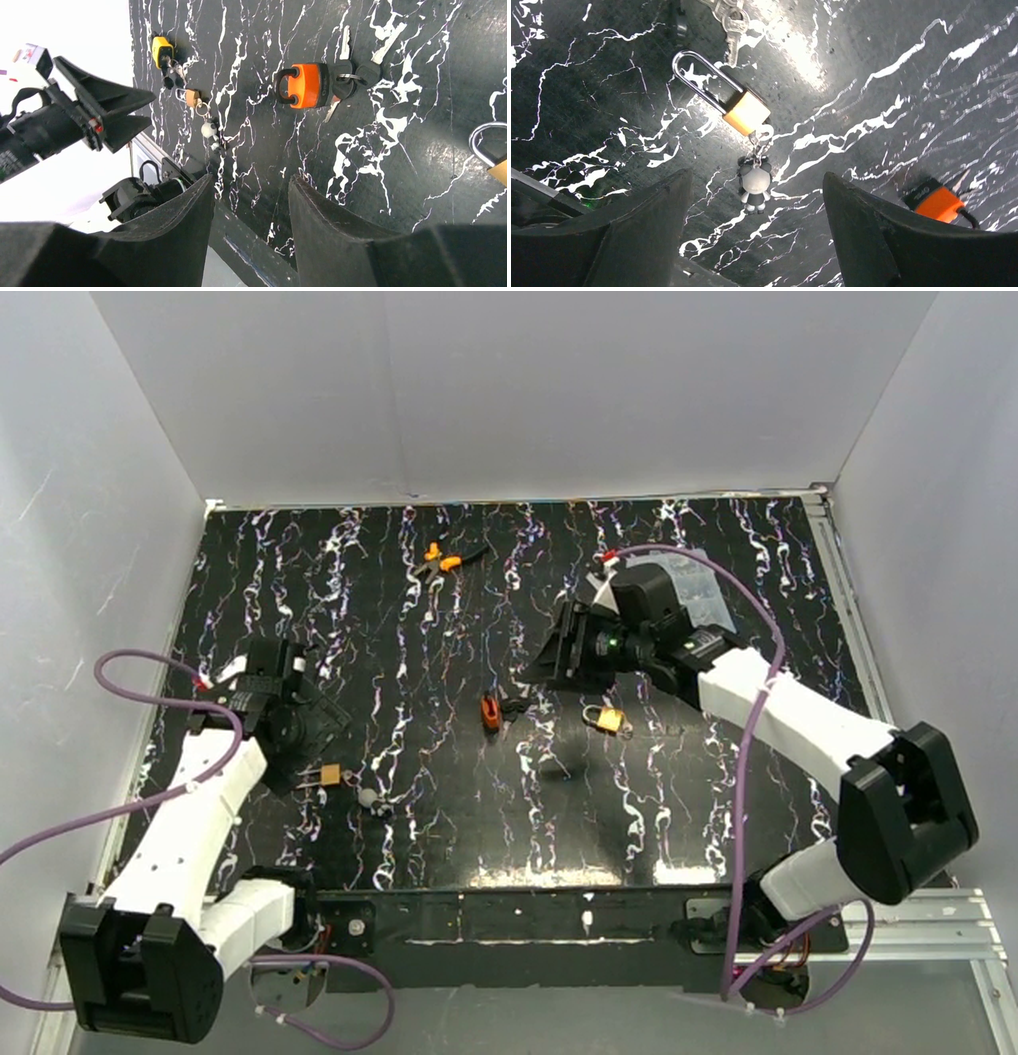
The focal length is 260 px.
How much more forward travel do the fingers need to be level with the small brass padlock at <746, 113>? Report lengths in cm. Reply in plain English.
Around 6.5cm forward.
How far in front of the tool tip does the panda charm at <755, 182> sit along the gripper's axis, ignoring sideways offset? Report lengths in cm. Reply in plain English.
4.2cm forward.
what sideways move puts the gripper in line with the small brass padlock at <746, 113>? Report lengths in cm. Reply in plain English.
Something like 0.7cm to the left.
